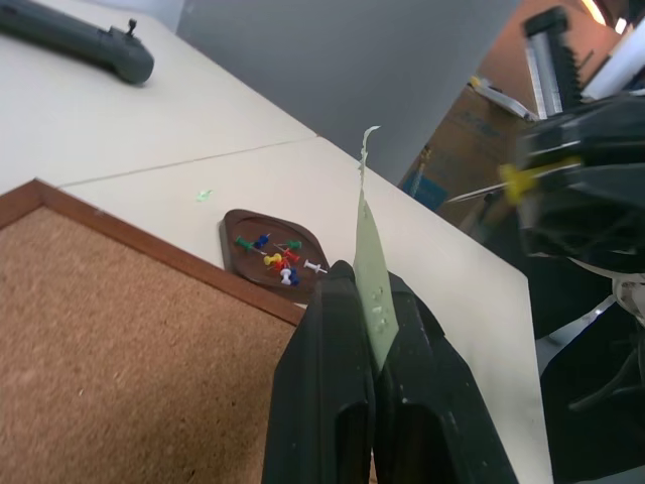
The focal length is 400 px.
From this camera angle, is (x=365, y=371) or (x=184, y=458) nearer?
(x=365, y=371)

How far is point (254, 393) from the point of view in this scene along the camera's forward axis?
20.0cm

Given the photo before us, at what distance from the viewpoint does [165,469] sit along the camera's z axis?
15.3cm

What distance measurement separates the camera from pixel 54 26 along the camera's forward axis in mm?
401

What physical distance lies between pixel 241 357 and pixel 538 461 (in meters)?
0.240

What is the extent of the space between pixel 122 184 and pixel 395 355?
30.2 centimetres

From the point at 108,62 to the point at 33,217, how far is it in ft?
0.981

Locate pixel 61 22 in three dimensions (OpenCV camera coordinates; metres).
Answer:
(-0.271, -0.230, 0.405)

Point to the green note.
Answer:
(371, 273)

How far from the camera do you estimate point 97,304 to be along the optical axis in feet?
0.641

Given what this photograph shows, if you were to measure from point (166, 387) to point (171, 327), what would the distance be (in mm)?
36

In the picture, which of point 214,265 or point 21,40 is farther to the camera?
point 21,40

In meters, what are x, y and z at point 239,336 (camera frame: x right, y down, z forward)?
(-0.048, 0.052, 0.225)

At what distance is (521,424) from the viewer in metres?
0.316

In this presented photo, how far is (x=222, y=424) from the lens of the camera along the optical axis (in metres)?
0.179

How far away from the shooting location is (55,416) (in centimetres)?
14.8

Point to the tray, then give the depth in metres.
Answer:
(242, 225), 0.322 metres

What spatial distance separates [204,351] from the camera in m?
0.204

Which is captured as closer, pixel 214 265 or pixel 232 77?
pixel 214 265
